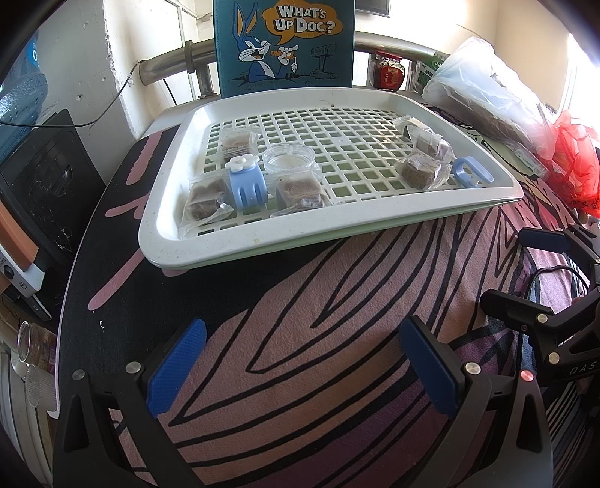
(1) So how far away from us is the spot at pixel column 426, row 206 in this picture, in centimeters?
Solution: Maybe 11.1 cm.
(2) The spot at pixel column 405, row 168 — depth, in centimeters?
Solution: 15.6 cm.
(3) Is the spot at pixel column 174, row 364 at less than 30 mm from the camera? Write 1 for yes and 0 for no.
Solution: 0
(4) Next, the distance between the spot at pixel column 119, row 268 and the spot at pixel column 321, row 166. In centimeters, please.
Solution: Looks like 17.8 cm.
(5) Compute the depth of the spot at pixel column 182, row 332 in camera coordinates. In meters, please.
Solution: Looks like 0.088 m.
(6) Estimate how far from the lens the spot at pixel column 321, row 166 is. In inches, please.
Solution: 6.9 in, roughly.
